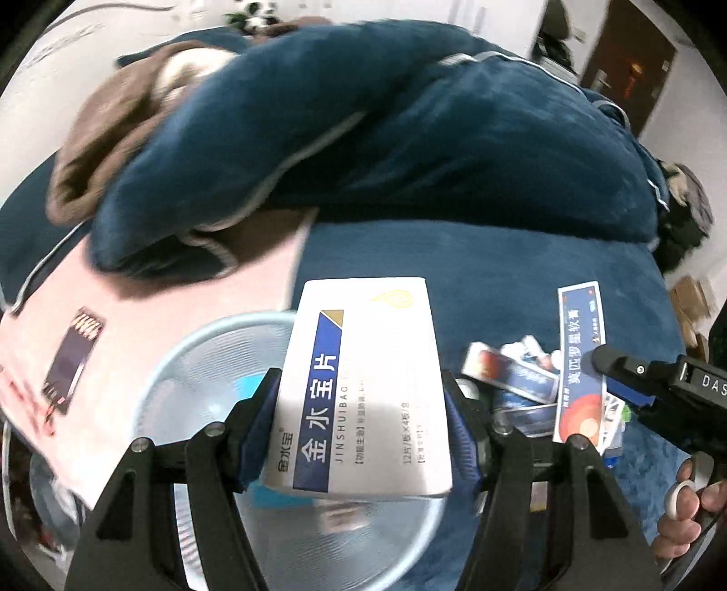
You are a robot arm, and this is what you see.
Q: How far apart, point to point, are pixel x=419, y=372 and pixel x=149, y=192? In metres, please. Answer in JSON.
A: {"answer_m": 0.267}
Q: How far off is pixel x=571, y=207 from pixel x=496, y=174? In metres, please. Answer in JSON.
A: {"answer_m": 0.197}
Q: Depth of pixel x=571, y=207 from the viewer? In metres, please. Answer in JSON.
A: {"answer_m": 0.397}
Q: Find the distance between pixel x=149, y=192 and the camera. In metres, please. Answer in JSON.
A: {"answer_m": 0.188}
